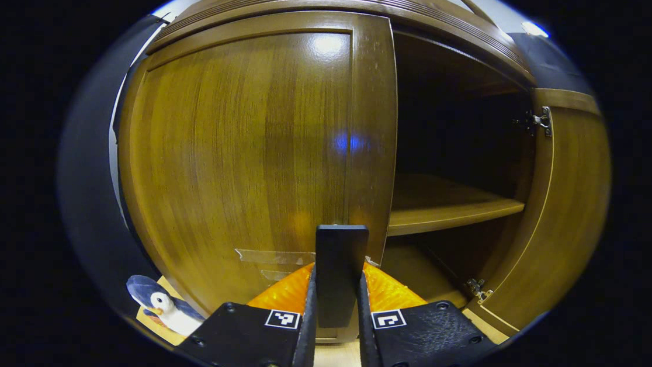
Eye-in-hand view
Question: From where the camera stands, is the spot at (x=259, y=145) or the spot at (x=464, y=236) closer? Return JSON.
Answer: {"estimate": "spot at (x=259, y=145)"}

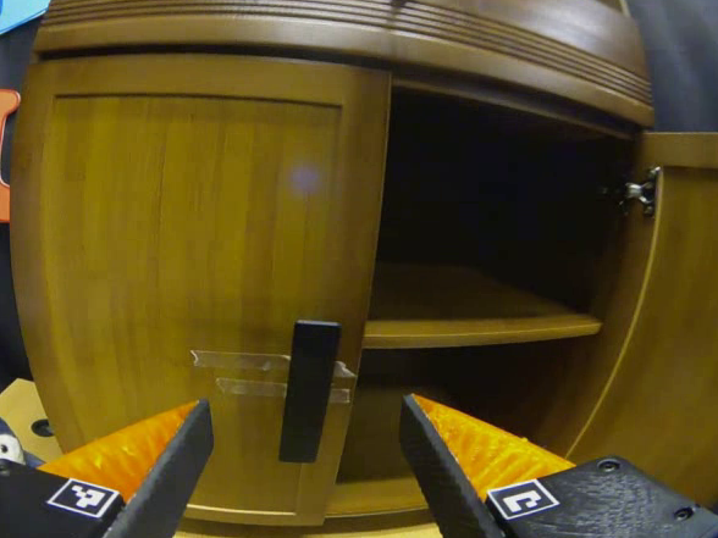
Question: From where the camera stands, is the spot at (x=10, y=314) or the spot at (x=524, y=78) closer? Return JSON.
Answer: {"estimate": "spot at (x=524, y=78)"}

